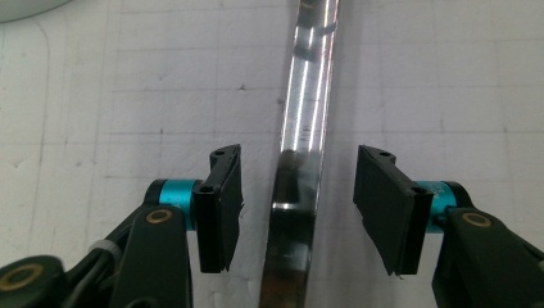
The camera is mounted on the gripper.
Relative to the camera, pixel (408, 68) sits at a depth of twelve centimetres.
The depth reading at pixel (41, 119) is thirteen centimetres.
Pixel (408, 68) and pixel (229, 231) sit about ten centimetres from each other.
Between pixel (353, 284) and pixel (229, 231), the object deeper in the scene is pixel (353, 284).
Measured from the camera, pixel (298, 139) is eleven centimetres away.
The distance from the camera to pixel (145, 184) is twelve centimetres.
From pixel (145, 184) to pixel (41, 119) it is six centimetres.
